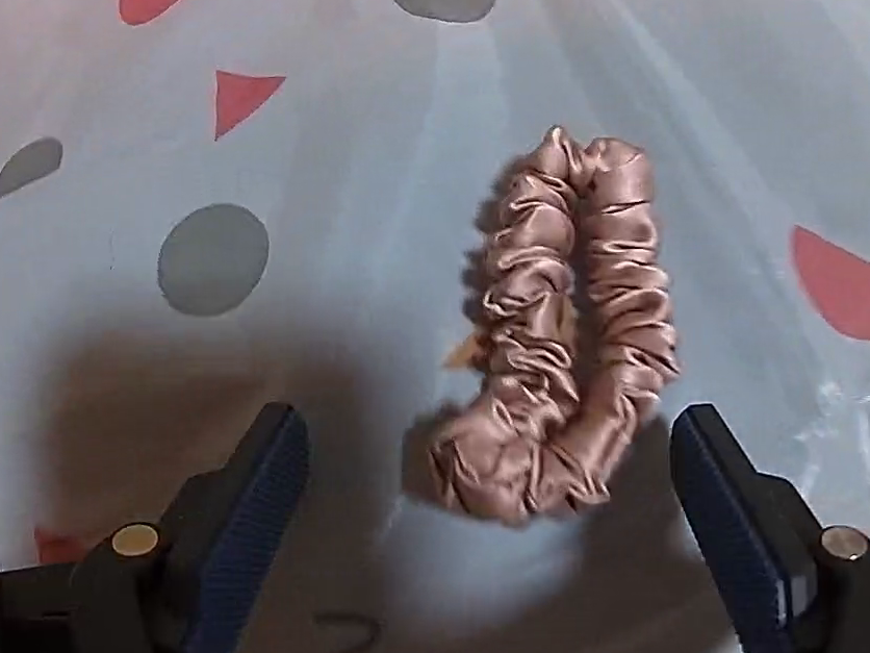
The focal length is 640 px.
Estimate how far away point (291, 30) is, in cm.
18.7
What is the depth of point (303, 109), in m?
0.171
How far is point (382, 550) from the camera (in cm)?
11.8
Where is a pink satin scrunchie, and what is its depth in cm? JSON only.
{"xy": [533, 445], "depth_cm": 11.2}
